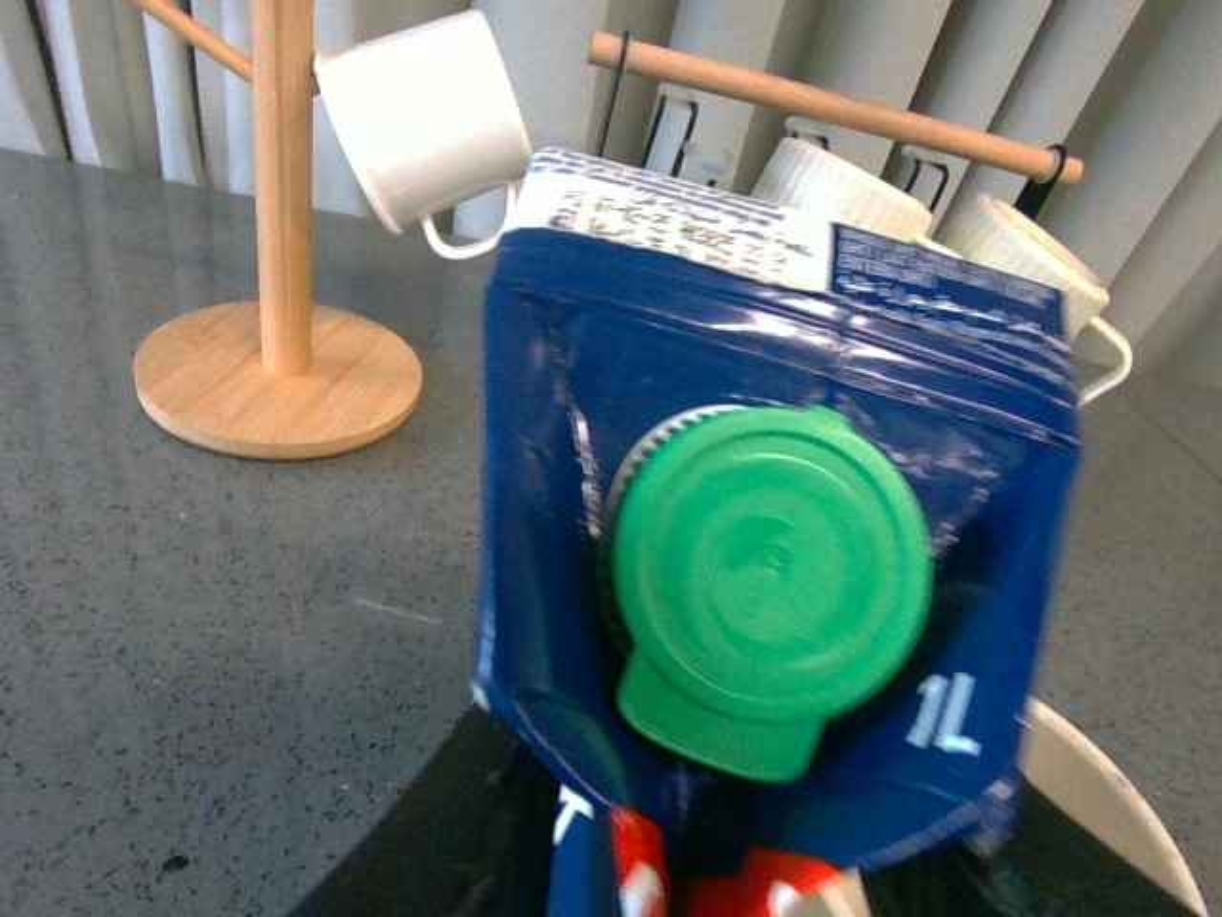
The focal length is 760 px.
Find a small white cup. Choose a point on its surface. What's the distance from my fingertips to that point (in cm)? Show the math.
Where the fingertips would meet: pixel (677, 630), depth ≈ 10.2 cm
Small white cup: pixel (424, 125), depth ≈ 28.4 cm
Forward = object depth − fingertip depth = 28.4 − 10.2 = 18.2 cm
Right of the fingertips ≈ -7.9 cm
Down from the fingertips ≈ -15.1 cm
Straight-line distance = √(forward² + right² + down²) = √(18.2² + (-7.9)² + (-15.1)²) = 24.9 cm
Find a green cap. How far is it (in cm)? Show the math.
Pixel: (768, 591)
Opposite edges: (766, 407), (776, 781)
Apparent size = √((776 − 766)² + (781 − 407)²) = 374 px
Actual size ≈ 3.5 cm
Distance = focal length × actual size ÷ apparent size = 760 × 3.5 ÷ 374 = 7.1 cm
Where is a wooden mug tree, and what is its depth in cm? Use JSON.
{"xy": [283, 287], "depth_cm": 33.4}
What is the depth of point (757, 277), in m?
0.08
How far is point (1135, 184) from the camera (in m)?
0.57
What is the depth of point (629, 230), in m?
0.08
